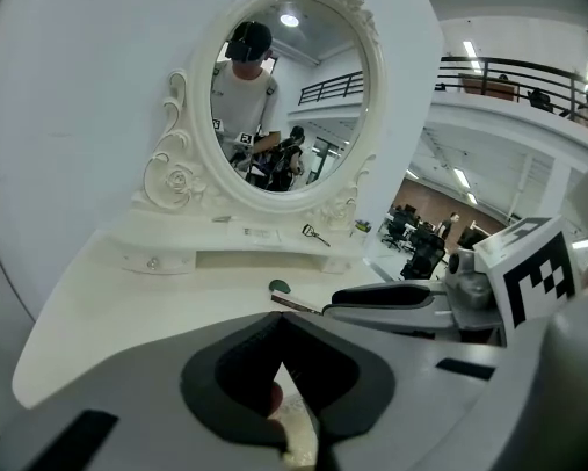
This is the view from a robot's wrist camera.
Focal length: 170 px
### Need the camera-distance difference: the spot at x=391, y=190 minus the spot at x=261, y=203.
approx. 0.265 m

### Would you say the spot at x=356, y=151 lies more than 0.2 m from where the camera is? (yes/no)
yes

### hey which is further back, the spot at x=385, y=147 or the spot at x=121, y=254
the spot at x=385, y=147

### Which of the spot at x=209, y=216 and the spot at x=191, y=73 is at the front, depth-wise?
the spot at x=191, y=73

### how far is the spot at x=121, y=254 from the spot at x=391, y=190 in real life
approx. 0.947 m

